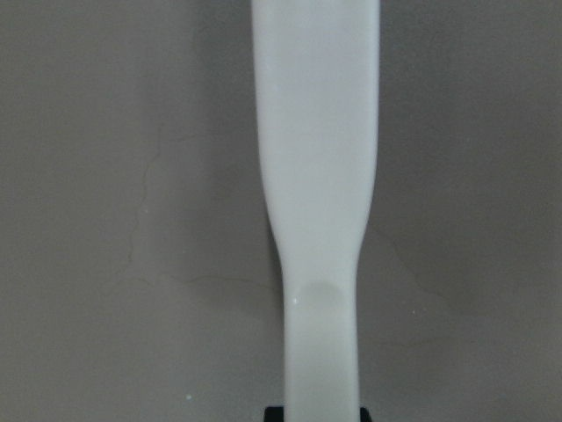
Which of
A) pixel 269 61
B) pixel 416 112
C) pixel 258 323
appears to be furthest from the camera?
pixel 258 323

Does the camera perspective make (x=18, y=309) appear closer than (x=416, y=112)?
No

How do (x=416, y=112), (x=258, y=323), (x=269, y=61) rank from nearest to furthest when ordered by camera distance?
(x=269, y=61) < (x=416, y=112) < (x=258, y=323)

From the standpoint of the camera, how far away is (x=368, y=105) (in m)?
0.14

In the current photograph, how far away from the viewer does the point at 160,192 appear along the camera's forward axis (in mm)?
201

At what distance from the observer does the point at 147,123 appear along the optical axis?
0.644ft

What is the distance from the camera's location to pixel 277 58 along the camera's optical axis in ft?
0.43

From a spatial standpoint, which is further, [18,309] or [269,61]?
[18,309]

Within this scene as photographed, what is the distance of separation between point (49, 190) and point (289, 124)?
141mm

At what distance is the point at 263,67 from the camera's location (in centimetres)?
13.3

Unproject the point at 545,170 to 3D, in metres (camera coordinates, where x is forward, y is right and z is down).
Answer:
(0.185, 0.120, -0.018)

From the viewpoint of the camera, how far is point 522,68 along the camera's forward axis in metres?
0.18

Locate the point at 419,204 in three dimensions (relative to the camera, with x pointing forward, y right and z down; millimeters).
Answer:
(191, 65, -2)

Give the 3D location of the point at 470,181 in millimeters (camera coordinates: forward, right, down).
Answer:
(188, 87, -13)

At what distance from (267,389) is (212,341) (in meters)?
0.04

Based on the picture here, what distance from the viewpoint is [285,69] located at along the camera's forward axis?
13.0 cm

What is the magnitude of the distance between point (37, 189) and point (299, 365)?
6.30 inches

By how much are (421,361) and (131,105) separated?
7.48 inches

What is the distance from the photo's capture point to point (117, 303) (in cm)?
21.1

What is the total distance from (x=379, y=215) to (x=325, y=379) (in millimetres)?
87

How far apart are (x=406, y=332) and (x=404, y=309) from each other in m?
0.01

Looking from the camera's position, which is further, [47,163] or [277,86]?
[47,163]

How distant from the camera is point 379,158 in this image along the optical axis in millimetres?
190
